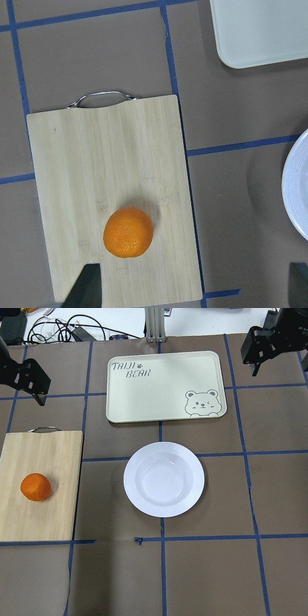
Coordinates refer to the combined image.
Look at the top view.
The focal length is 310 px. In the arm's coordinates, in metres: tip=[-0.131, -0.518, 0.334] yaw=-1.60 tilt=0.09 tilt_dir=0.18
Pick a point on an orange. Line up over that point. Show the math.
Orange: at (128, 231)
Going straight down, the gripper lands at: (182, 191)
Offset right in the image: about -0.076 m
Offset up in the image: about -0.045 m
Image right, in the arm's axes = (cos(yaw), sin(yaw)) = (cos(-1.60), sin(-1.60)) = (-0.029, -1.000)
Image up, in the arm's axes = (-sin(yaw), cos(yaw)) = (1.000, -0.029)
Move = offset right * image right + offset up * image up = -0.076 * (-0.029, -1.000) + (-0.045) * (1.000, -0.029) = (-0.043, 0.077) m
Target = tip + move = (-0.131, -0.518) + (-0.043, 0.077) = (-0.174, -0.441) m
Length of the move = sqrt((-0.043)^2 + 0.077^2) = 0.088 m
Lined up already (within 0.02 m)? 0.088 >= 0.02, so no
